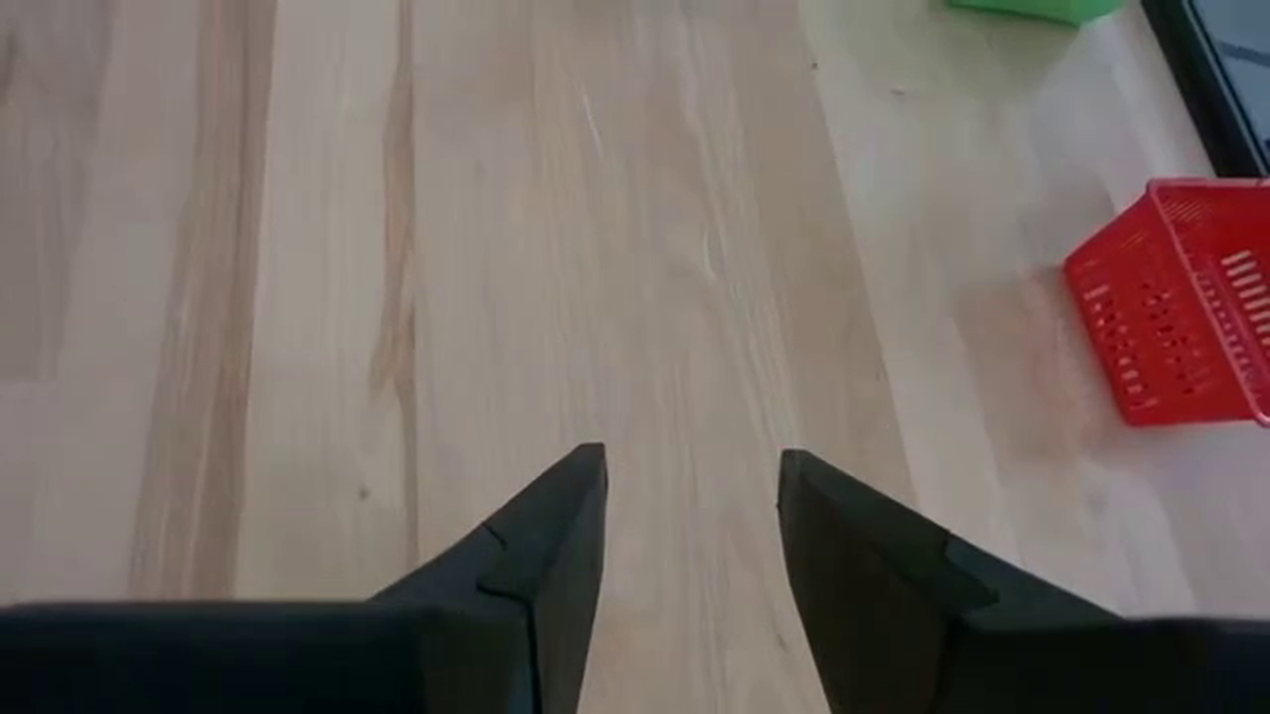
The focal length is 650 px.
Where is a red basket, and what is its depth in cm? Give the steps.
Location: (1171, 274)
Edges: (1166, 181), (1166, 423)
Size in pixels = 423 − 181 = 242 px
Physical size ≈ 10.8 cm
Distance from the camera = focal length × physical size ÷ size in pixels = 650 × 10.8 ÷ 242 = 29.0 cm
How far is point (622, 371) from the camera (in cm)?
23.0
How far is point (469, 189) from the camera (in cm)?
23.4
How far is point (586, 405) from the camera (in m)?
0.222
